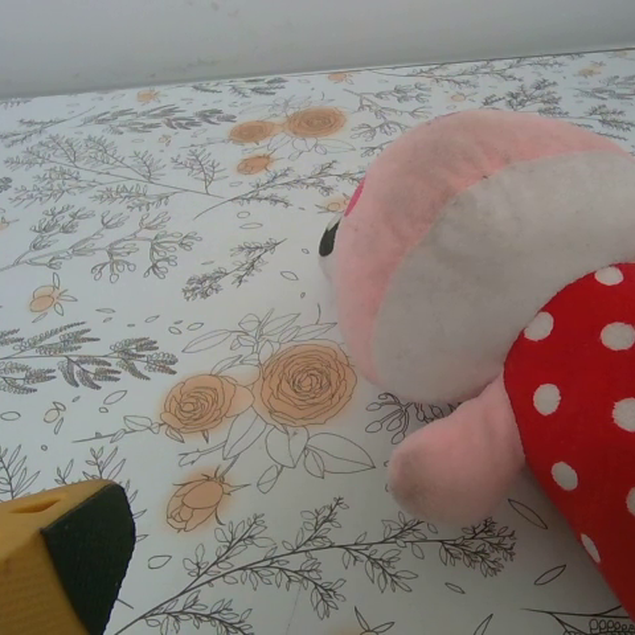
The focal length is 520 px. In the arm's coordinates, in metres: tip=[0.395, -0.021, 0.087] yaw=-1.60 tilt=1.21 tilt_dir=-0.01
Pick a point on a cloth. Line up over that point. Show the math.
Cloth: at (162, 200)
Spot straight below the gripper: (407, 614)
Offset right in the image ≈ -0.130 m
Offset up in the image ≈ 0.206 m
Image right, in the arm's axes = (cos(yaw), sin(yaw)) = (cos(-1.60), sin(-1.60)) = (-0.029, -1.000)
Image up, in the arm's axes = (-sin(yaw), cos(yaw)) = (1.000, -0.029)
Move = offset right · image right + offset up · image up = -0.130 · (-0.029, -1.000) + 0.206 · (1.000, -0.029) = (0.210, 0.124) m
New position = tip + move = (0.395, -0.021) + (0.210, 0.124) = (0.605, 0.103) m
Distance to move = √(0.210² + 0.124²) = 0.244 m
Lined up already (within 0.02 m)? 0.244 ≥ 0.02, so no
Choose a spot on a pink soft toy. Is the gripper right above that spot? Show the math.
Pink soft toy: at (492, 265)
Spot straight below the gripper: (407, 614)
Offset right in the image ≈ 0.028 m
Offset up in the image ≈ 0.069 m
Image right, in the arm's axes = (cos(yaw), sin(yaw)) = (cos(-1.60), sin(-1.60)) = (-0.029, -1.000)
Image up, in the arm's axes = (-sin(yaw), cos(yaw)) = (1.000, -0.029)
Move = offset right · image right + offset up · image up = 0.028 · (-0.029, -1.000) + 0.069 · (1.000, -0.029) = (0.068, -0.030) m
New position = tip + move = (0.395, -0.021) + (0.068, -0.030) = (0.463, -0.051) m
Distance to move = √(0.068² + (-0.030)²) = 0.074 m
Lined up (within 0.02 m)? 0.074 ≥ 0.02, so no
